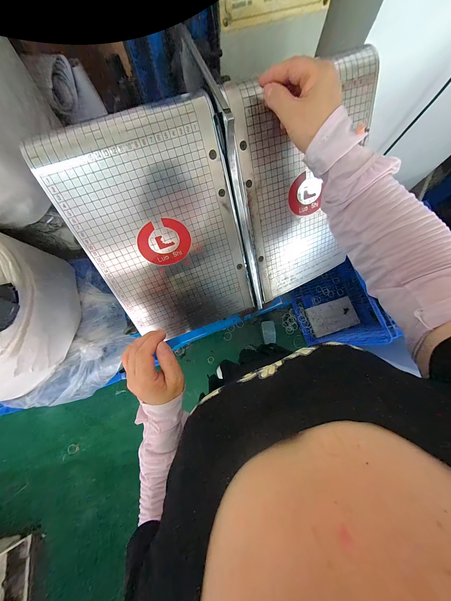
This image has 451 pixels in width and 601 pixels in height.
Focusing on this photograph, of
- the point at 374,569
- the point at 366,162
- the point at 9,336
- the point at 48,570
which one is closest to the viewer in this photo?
the point at 374,569

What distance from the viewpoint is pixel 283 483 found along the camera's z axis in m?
0.15

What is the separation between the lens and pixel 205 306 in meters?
0.42

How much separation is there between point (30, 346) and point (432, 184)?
63.22 inches

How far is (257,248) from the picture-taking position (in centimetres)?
38.7

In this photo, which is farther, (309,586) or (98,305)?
(98,305)

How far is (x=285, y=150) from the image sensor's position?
0.32 metres

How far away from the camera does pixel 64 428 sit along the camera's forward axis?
1192 millimetres

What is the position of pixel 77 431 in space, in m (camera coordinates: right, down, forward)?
(-0.874, 0.774, 1.216)

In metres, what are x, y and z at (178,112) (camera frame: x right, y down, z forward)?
(-0.060, -0.242, 0.265)

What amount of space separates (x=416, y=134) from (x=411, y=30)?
59.2cm

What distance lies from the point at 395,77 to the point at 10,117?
947mm

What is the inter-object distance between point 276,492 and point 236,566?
0.05 meters

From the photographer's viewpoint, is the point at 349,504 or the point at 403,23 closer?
the point at 349,504

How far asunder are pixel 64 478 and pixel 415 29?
87.24 inches

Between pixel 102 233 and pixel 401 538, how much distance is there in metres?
0.41

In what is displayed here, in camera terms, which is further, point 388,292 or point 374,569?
point 388,292

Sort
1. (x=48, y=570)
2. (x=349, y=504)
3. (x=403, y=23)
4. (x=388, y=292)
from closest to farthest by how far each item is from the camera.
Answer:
(x=349, y=504)
(x=388, y=292)
(x=403, y=23)
(x=48, y=570)

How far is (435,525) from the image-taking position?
0.11 meters

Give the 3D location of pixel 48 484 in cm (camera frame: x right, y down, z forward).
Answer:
(-93.0, 97.0, 108.2)

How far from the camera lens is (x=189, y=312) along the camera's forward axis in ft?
1.36

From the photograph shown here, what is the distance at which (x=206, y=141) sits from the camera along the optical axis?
28.5 centimetres

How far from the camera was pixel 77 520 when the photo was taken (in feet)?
3.62
